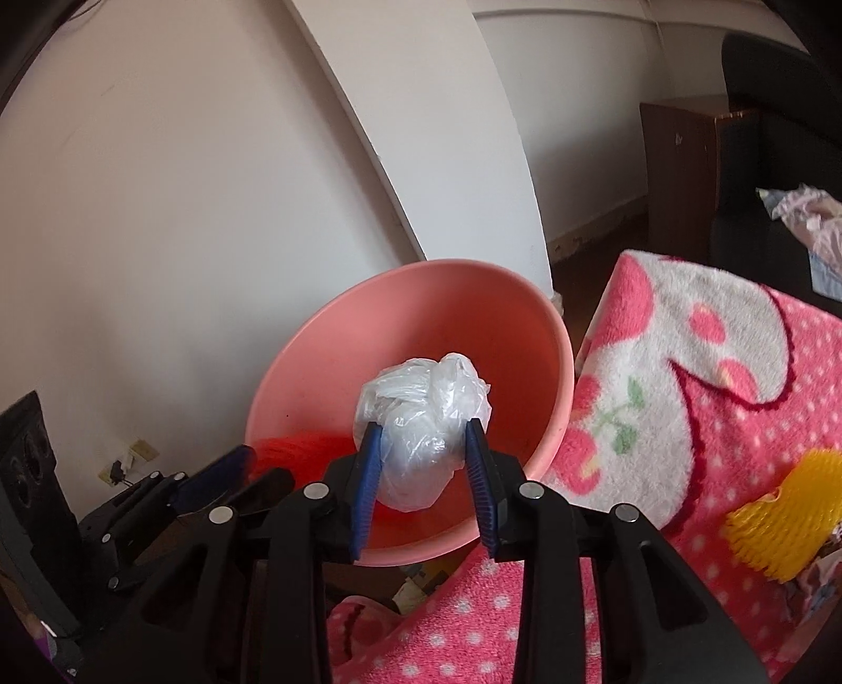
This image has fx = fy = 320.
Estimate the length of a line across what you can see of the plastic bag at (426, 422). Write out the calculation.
Real size ≈ 5.1 cm
Edges: (403, 362), (449, 482)
Size in the image = √((449 − 403)² + (482 − 362)²) = 129 px
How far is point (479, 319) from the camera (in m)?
0.27
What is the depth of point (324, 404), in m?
0.29
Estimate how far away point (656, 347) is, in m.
0.16
